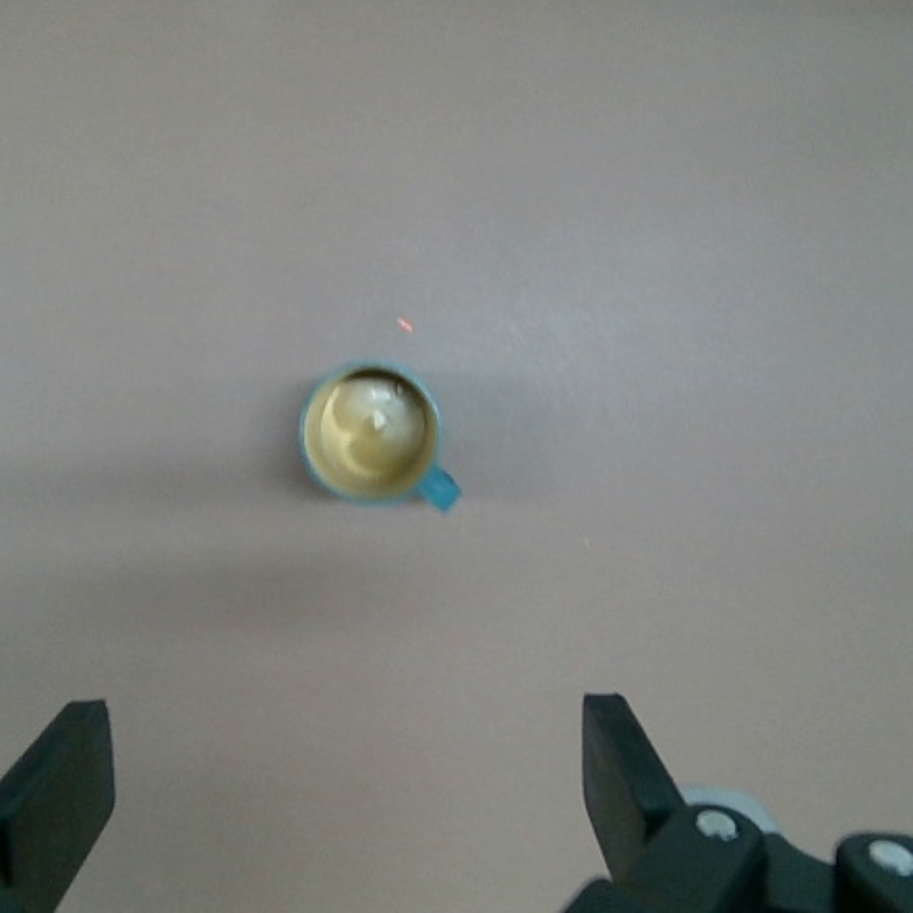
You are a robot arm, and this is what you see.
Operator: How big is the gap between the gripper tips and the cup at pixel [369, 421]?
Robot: 16 in.
